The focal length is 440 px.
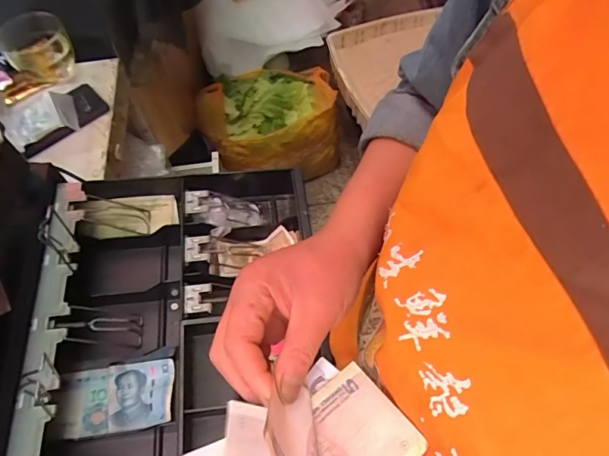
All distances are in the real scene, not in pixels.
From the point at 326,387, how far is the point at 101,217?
0.389 metres

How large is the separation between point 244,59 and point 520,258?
1507 mm

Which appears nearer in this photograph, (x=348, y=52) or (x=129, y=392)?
(x=129, y=392)

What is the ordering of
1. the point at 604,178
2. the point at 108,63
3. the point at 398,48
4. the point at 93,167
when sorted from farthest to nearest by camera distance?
the point at 398,48 > the point at 108,63 > the point at 93,167 > the point at 604,178

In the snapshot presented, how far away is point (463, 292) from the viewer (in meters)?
0.213

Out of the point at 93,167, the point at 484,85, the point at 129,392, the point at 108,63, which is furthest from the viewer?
the point at 108,63

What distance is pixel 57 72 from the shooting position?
2.357ft

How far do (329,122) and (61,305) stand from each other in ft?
3.877

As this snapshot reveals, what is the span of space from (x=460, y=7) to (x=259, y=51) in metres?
1.400

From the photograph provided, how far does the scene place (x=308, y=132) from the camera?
1.439 metres

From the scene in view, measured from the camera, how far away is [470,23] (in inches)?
11.23

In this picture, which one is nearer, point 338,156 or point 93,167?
point 93,167

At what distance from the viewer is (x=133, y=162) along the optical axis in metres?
0.767

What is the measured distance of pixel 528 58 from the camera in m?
0.194

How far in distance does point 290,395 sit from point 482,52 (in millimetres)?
214

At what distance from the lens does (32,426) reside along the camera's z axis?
39.1 cm

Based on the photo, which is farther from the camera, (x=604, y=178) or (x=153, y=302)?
(x=153, y=302)

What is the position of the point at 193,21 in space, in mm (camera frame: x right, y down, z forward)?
(-310, -578, 1219)

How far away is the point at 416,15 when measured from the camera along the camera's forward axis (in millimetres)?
1574

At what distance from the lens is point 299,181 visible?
0.552 meters

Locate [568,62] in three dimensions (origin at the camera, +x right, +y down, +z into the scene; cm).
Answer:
(10.8, -6.8, 17.9)

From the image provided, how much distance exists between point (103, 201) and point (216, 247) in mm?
155

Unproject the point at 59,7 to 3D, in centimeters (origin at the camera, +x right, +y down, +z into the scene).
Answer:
(-43.5, -39.1, 77.3)
